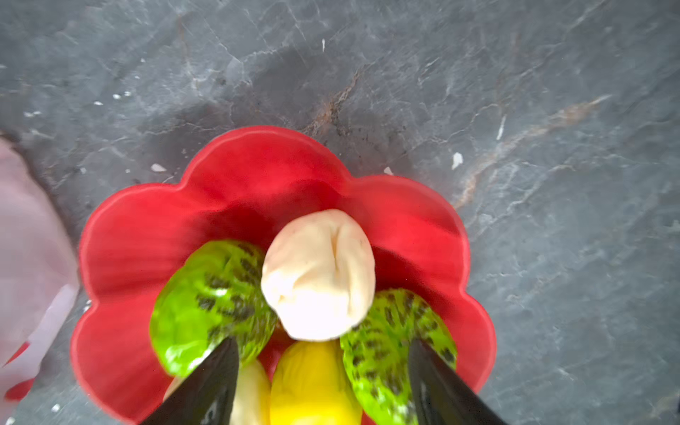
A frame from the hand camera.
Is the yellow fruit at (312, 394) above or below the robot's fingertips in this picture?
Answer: below
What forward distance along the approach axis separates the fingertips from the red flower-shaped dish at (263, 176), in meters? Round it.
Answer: 0.07
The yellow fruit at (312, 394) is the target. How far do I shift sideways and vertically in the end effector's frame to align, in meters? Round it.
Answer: 0.01 to the left / 0.07 down
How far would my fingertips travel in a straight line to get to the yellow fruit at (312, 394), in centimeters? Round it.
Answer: 7
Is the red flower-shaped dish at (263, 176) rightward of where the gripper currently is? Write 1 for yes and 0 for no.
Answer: 0
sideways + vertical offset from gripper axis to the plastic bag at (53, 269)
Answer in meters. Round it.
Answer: 0.21 to the left / 0.03 down
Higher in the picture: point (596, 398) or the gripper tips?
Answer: the gripper tips
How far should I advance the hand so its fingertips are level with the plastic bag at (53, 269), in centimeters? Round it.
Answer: 9
